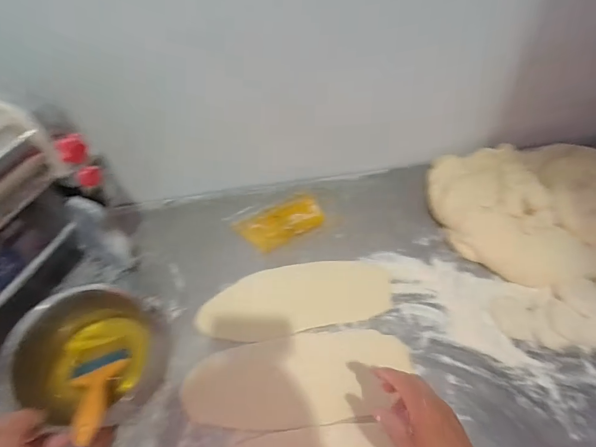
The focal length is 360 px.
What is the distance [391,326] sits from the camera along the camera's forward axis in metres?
0.615

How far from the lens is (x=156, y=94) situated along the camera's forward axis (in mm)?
940

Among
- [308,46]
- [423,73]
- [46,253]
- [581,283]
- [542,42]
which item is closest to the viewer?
[46,253]

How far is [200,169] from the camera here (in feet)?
3.350

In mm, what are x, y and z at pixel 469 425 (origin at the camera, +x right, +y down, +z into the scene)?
(240, 285, 520)

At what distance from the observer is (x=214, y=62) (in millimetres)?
1009

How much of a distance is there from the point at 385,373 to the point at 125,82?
874 mm

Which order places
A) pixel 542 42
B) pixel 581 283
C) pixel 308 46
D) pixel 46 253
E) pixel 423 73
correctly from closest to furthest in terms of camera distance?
1. pixel 46 253
2. pixel 581 283
3. pixel 542 42
4. pixel 423 73
5. pixel 308 46

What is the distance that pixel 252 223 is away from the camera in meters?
0.743

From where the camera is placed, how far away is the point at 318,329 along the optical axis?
0.612 meters

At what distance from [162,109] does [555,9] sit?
0.903 m

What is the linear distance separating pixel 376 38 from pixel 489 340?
828 mm

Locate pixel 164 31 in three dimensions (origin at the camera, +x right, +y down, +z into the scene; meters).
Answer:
(-0.344, -0.494, 0.907)

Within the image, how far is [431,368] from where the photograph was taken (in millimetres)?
569

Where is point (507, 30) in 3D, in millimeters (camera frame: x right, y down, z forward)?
(451, -417, 800)

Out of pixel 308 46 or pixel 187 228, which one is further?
pixel 308 46

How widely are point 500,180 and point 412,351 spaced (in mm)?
404

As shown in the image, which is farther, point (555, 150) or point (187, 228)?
point (555, 150)

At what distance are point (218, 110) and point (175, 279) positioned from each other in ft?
1.874

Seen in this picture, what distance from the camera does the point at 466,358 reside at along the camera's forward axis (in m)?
0.586

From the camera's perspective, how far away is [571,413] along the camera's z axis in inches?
21.64

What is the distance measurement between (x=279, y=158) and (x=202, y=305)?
60.4 cm
